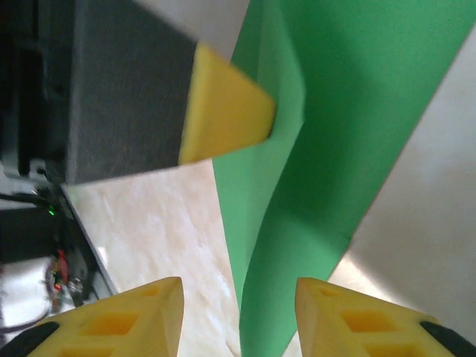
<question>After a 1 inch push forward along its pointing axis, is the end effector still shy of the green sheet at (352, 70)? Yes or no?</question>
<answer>yes</answer>
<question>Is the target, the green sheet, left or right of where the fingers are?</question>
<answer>right</answer>
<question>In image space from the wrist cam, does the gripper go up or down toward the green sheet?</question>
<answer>Looks like up.</answer>
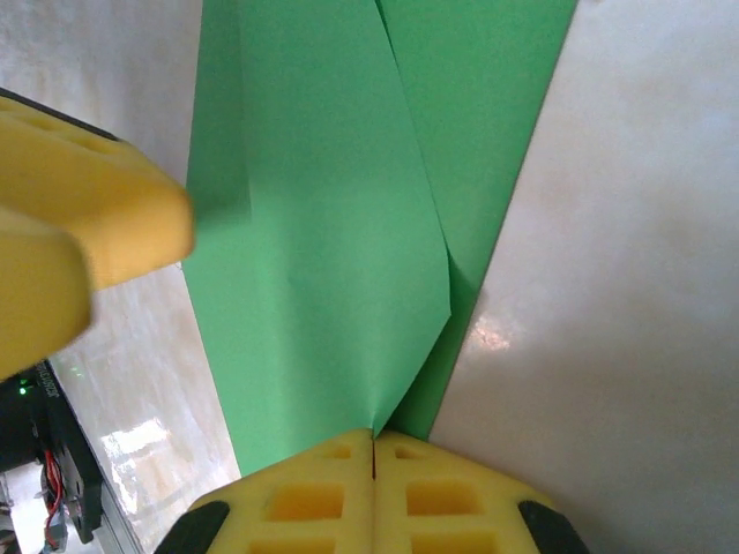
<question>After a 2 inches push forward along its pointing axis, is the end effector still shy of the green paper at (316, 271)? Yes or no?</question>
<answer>no</answer>
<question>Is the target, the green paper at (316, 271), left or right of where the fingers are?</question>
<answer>left</answer>
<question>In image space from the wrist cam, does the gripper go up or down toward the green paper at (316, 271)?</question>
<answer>Looks like up.</answer>
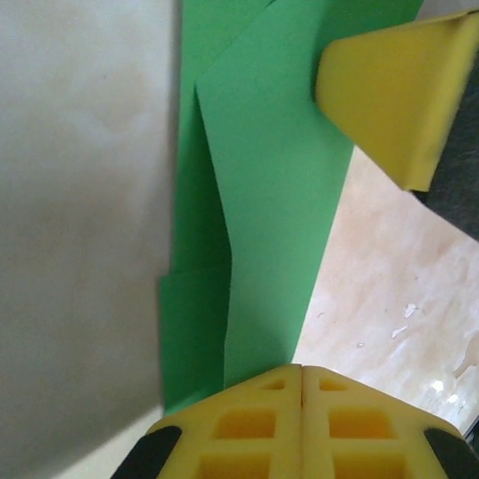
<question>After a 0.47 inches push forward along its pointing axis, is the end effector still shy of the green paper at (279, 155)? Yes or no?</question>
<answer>yes</answer>
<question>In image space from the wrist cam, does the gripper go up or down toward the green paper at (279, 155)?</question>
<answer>Looks like up.</answer>
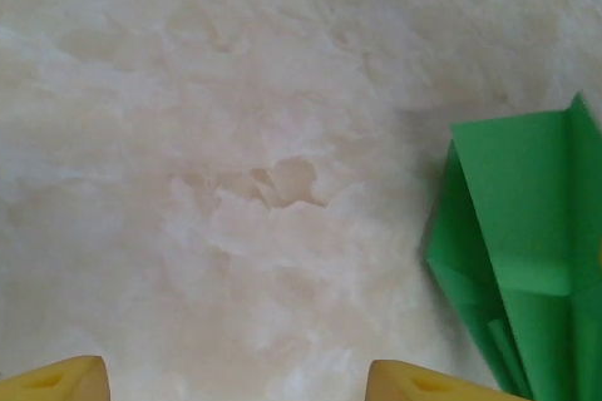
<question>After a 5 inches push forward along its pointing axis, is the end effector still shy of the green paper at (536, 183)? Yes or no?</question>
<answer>yes</answer>
